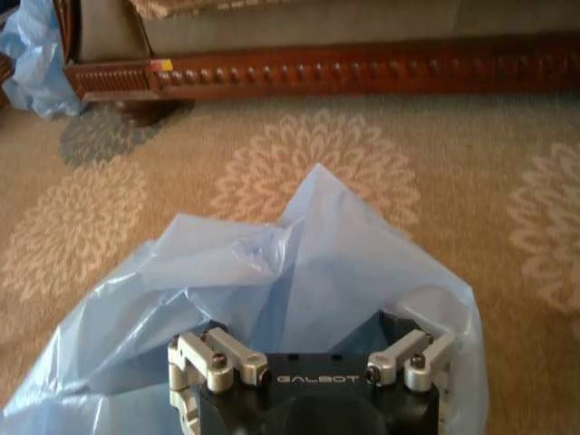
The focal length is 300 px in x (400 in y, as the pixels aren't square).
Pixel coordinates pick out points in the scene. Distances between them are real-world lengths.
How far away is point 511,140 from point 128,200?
879 mm

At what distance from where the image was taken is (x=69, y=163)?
32.32 inches

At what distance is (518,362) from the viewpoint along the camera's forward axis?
414mm

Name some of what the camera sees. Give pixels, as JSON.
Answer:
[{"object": "bag", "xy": [299, 262]}]

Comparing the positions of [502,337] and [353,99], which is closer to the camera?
[502,337]

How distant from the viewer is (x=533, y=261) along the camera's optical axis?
0.486 m

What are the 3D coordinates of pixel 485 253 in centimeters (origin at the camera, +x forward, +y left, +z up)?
(50.6, -33.3, -3.9)

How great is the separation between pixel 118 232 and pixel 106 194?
12.3 centimetres

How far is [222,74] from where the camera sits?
0.693m

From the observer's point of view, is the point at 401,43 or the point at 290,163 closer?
the point at 401,43

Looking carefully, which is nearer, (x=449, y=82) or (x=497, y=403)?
(x=497, y=403)

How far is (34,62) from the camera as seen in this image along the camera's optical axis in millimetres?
849

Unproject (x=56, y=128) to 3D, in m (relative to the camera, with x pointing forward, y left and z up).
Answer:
(0.928, 0.751, 0.227)

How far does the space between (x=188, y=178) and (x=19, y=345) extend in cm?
39.7

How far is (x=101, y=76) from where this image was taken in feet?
2.477

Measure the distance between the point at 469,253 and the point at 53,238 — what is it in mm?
873

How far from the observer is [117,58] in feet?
2.380

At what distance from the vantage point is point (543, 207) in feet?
1.757
